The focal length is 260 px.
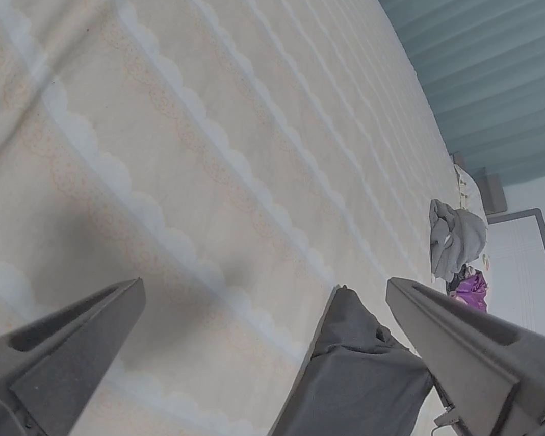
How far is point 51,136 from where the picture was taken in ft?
0.343

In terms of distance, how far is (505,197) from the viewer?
4.695ft

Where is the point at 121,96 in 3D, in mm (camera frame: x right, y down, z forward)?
(-91, -69, 132)

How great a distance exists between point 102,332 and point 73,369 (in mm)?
17

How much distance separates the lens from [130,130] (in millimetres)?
137

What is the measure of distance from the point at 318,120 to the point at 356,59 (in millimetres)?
244

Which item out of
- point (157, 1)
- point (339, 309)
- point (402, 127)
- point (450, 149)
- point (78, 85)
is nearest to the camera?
point (78, 85)

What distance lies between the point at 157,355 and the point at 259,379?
85 mm

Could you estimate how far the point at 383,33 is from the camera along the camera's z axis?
0.690m

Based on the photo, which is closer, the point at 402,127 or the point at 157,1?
the point at 157,1

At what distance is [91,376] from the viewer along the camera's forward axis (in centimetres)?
6.6

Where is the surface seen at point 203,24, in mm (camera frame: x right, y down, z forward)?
(-58, -158, 177)

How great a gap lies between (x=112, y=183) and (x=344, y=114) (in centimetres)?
30.5

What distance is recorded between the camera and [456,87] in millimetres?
1214

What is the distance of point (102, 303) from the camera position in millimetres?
78

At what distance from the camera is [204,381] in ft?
0.518

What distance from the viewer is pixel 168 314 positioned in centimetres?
14.7

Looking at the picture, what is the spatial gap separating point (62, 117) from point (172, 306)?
0.121m

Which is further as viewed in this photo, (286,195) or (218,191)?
(286,195)

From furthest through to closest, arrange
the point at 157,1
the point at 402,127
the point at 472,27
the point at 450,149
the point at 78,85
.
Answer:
the point at 450,149 > the point at 472,27 > the point at 402,127 > the point at 157,1 > the point at 78,85

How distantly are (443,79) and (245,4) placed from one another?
1526 mm

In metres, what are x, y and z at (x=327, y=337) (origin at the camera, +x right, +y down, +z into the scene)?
(0.049, 0.110, 0.236)

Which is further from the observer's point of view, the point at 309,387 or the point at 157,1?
the point at 309,387
